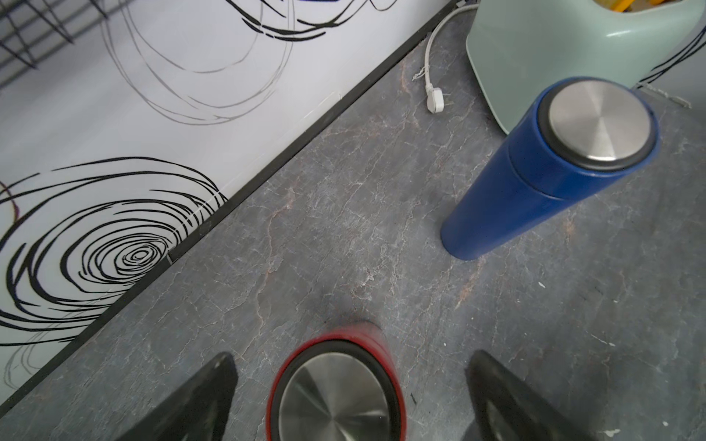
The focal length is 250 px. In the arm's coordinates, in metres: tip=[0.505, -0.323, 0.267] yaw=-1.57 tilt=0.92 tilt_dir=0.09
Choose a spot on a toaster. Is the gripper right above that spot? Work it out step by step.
Toaster: at (554, 49)
Spot straight below the gripper: (356, 360)
Gap right in the picture ~ 0.211 m
Gap up in the picture ~ 0.276 m
Picture right, in the arm's axes = (cos(yaw), sin(yaw)) = (cos(-1.57), sin(-1.57)) = (0.001, -1.000)
Picture up, in the arm's axes = (-sin(yaw), cos(yaw)) = (1.000, 0.001)
Move = gap right * picture right + gap up * picture up = 0.211 * (0.001, -1.000) + 0.276 * (1.000, 0.001) = (0.276, -0.211) m
New position = tip + move = (0.505, -0.323) + (0.276, -0.211) = (0.781, -0.534) m
Distance to move = sqrt(0.276**2 + (-0.211)**2) = 0.347 m
Lined up (within 0.02 m)? 0.347 >= 0.02, so no
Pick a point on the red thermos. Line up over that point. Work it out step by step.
Red thermos: at (335, 400)
Spot straight below the gripper: (356, 360)
Gap right in the picture ~ -0.009 m
Gap up in the picture ~ -0.015 m
Picture right, in the arm's axes = (cos(yaw), sin(yaw)) = (cos(-1.57), sin(-1.57)) = (0.001, -1.000)
Picture up, in the arm's axes = (-sin(yaw), cos(yaw)) = (1.000, 0.001)
Move = gap right * picture right + gap up * picture up = -0.009 * (0.001, -1.000) + (-0.015) * (1.000, 0.001) = (-0.015, 0.009) m
New position = tip + move = (0.505, -0.323) + (-0.015, 0.009) = (0.490, -0.314) m
Distance to move = sqrt((-0.015)**2 + 0.009**2) = 0.017 m
Lined up already (within 0.02 m)? 0.017 < 0.02, so yes
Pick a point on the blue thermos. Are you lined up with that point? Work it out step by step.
Blue thermos: at (534, 183)
Spot straight below the gripper: (356, 360)
Gap right in the picture ~ 0.113 m
Gap up in the picture ~ 0.093 m
Picture right, in the arm's axes = (cos(yaw), sin(yaw)) = (cos(-1.57), sin(-1.57)) = (0.001, -1.000)
Picture up, in the arm's axes = (-sin(yaw), cos(yaw)) = (1.000, 0.001)
Move = gap right * picture right + gap up * picture up = 0.113 * (0.001, -1.000) + 0.093 * (1.000, 0.001) = (0.093, -0.113) m
New position = tip + move = (0.505, -0.323) + (0.093, -0.113) = (0.598, -0.436) m
Distance to move = sqrt(0.093**2 + (-0.113)**2) = 0.146 m
Lined up (within 0.02 m)? 0.146 >= 0.02, so no
